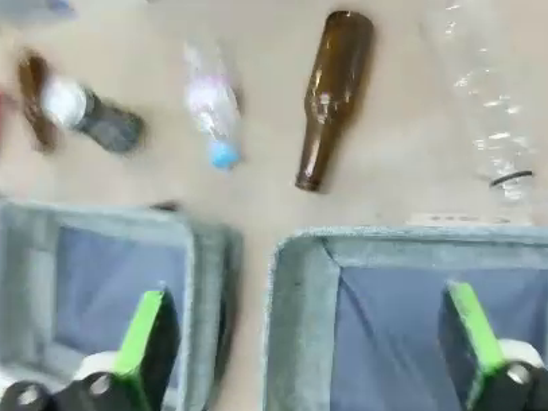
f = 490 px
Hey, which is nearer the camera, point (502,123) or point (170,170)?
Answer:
Of the two, point (502,123) and point (170,170), the one nearest the camera is point (502,123).
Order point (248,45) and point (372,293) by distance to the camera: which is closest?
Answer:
Comparing point (248,45) with point (372,293), the nearer to the camera is point (372,293).
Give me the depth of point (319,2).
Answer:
The photo places point (319,2) at a depth of 54.1 centimeters.
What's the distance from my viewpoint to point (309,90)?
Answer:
Point (309,90) lies at roughly 47.8 centimeters from the camera.
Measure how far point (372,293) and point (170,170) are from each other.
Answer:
The distance from point (372,293) to point (170,170) is 28.0 centimeters.
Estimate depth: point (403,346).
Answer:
Point (403,346) has a depth from the camera of 43.8 centimeters.
